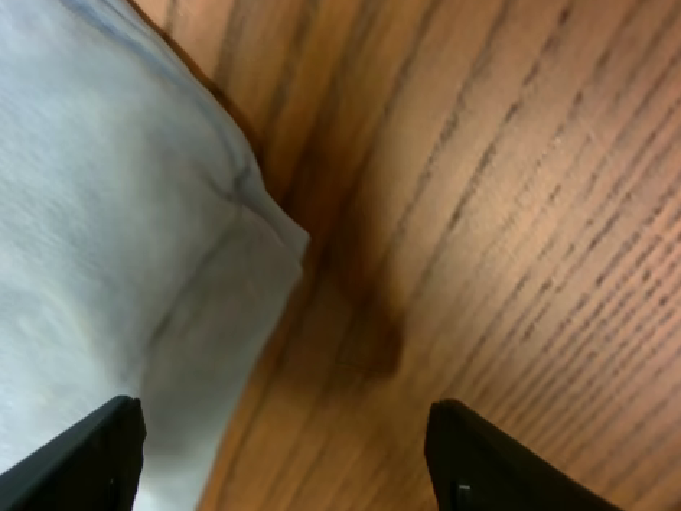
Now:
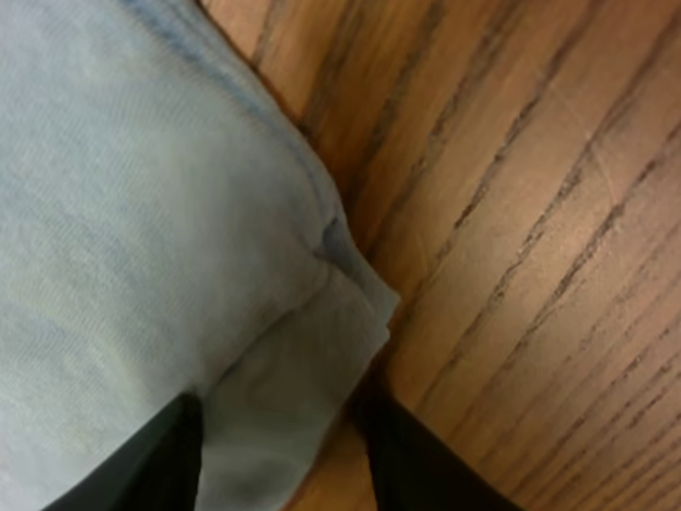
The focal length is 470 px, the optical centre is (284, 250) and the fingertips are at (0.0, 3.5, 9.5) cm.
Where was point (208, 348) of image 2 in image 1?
[147, 298]
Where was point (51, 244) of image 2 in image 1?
out of view
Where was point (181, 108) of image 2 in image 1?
[100, 74]
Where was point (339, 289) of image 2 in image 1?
[248, 226]
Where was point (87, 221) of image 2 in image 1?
[26, 186]
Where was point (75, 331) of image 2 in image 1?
[27, 291]
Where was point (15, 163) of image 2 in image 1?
out of view
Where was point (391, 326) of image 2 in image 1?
[306, 262]
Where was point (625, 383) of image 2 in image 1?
[515, 301]
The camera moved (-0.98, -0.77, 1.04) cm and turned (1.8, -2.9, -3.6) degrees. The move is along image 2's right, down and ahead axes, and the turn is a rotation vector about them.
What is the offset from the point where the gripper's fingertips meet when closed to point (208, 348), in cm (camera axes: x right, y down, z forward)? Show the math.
Same point in image 1: (147, 298)
Lens distortion: small
With the camera's turn undone = (147, 298) rotated by (-1.8, 2.9, 3.6) degrees = (169, 304)
Shift in y = 304 - 348 = -44 px
Pixels from centre = 304 - 250 = 54 px
Depth = (focal length * move down - pixels from centre * move ahead) / shift = (470 * (-0.77) - 54 * 1.04) / (-44) = (-361.9 - 56.16) / (-44) = -418.06 / (-44) = 9.5 cm
Right of the camera = (x - centre x) * depth / focal length = (208 - 284) * 9.5 / 470 = -1.5 cm
Down from the camera = (y - centre y) * depth / focal length = (348 - 250) * 9.5 / 470 = 2.0 cm
From the fingertips = (right, down, depth) - fingertips = (-1.5, 2.0, 9.5) - (0.0, 3.5, 9.5) = (-1.5, -1.5, 0.0) cm
Is that point where the fingertips would close? maybe
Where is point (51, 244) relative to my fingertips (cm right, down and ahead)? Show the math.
Same point in image 1: out of view, so can't triangulate
Estimated depth ~ 8.9 cm
Right of the camera = (x - centre x) * depth / focal length = (51 - 284) * 8.9 / 470 = -4.4 cm
Down from the camera = (y - centre y) * depth / focal length = (244 - 250) * 8.9 / 470 = -0.1 cm
From the fingertips = (right, down, depth) - fingertips = (-4.4, -0.1, 8.9) - (0.0, 3.5, 9.5) = (-4.4, -3.6, -0.6) cm
Is that point where the fingertips would close? no
